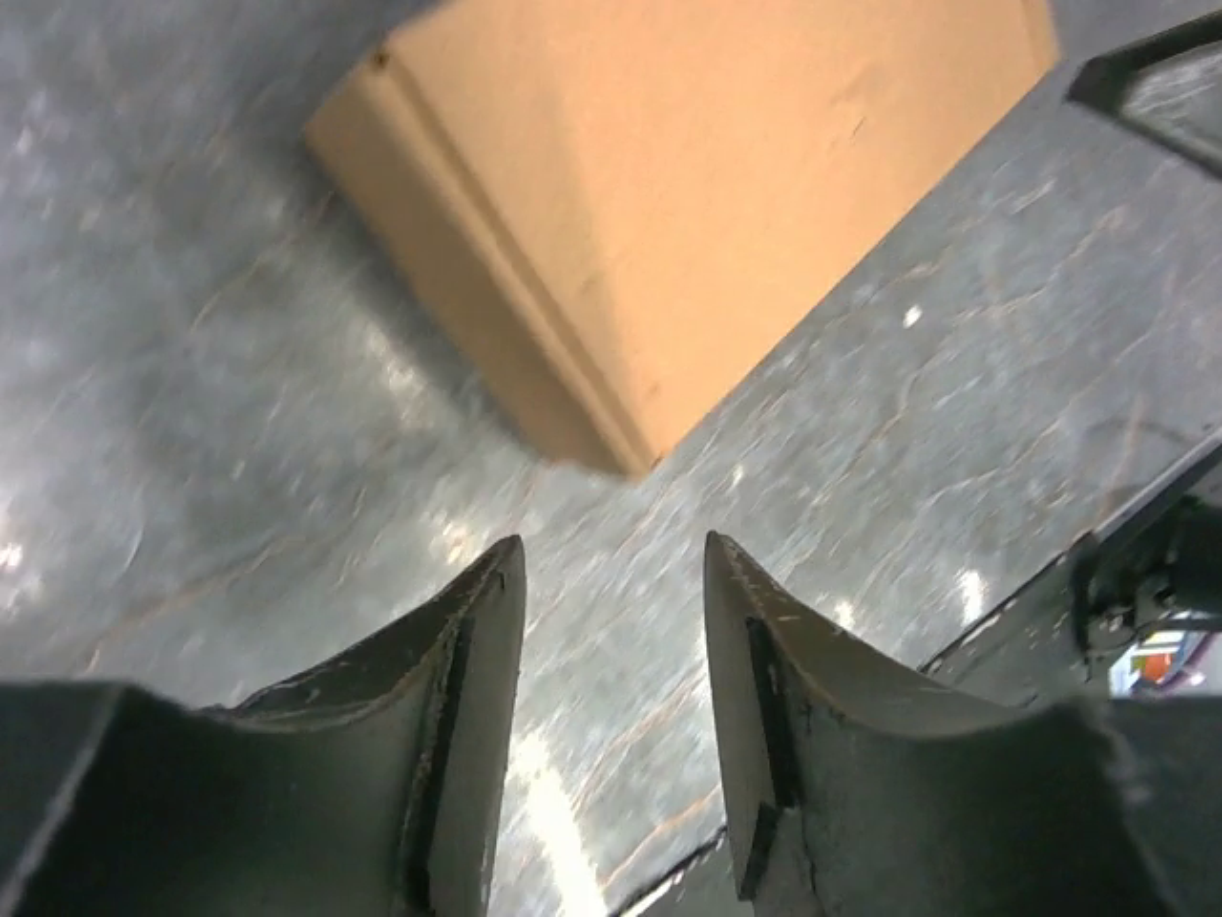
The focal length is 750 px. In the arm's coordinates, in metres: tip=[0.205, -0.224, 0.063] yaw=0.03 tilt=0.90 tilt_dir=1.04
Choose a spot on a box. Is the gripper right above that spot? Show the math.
Box: at (617, 190)
Spot straight below the gripper: (496, 511)
Offset right in the image ≈ 0.002 m
Offset up in the image ≈ 0.071 m
Image right, in the arm's axes = (cos(yaw), sin(yaw)) = (cos(0.03), sin(0.03)) = (1.000, 0.030)
Image up, in the arm's axes = (-sin(yaw), cos(yaw)) = (-0.030, 1.000)
Move = offset right × image right + offset up × image up = 0.002 × (1.000, 0.030) + 0.071 × (-0.030, 1.000) = (0.000, 0.071) m
Goal = tip + move = (0.205, -0.224) + (0.000, 0.071) = (0.205, -0.153) m
Distance to move = √(0.000² + 0.071²) = 0.071 m
Lined up (within 0.02 m)? 0.071 ≥ 0.02, so no
